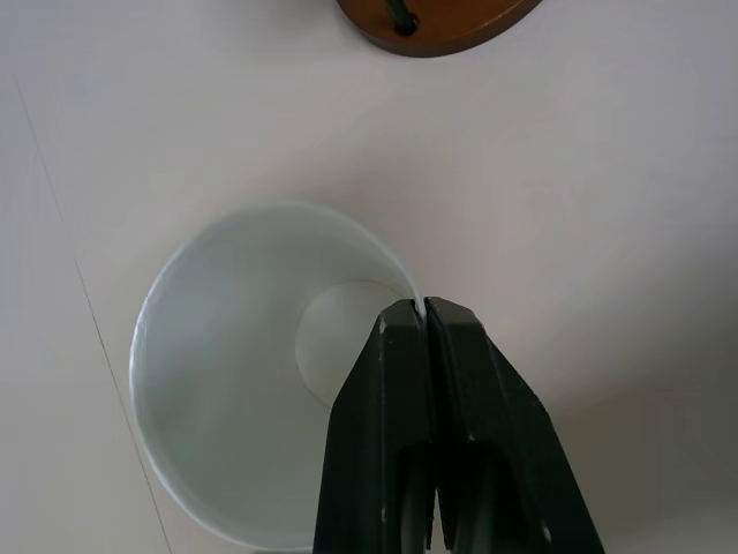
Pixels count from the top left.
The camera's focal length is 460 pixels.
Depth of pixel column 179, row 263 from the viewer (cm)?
About 11.1 cm.
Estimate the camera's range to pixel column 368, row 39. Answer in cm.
About 19.3 cm.
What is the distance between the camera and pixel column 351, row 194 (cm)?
About 18.9 cm.
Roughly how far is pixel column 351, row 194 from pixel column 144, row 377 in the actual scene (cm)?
About 11.1 cm.
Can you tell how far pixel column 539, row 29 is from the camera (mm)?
About 169 mm.
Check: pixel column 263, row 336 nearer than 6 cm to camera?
No.
